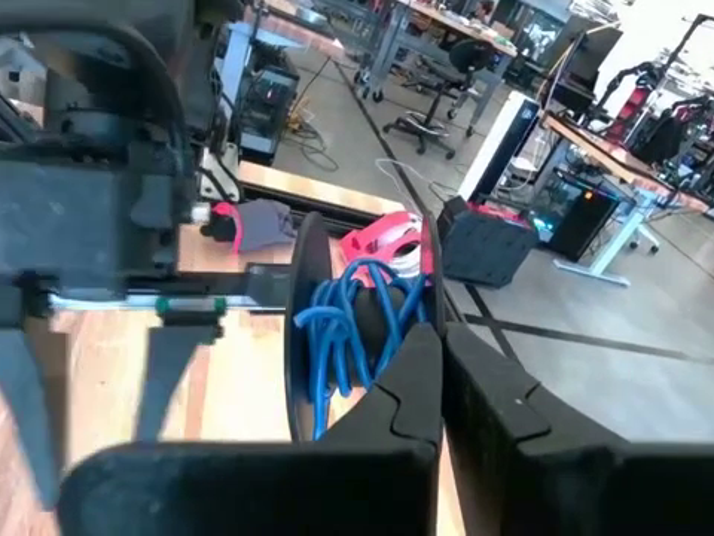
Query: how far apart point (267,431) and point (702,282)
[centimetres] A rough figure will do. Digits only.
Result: 464
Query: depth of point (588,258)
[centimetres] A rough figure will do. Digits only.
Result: 330
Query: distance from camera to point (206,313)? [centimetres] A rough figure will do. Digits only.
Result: 21
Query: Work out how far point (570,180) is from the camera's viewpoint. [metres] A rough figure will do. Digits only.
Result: 3.13
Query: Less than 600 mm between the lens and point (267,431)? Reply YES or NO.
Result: YES.
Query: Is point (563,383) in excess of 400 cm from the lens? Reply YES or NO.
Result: NO.
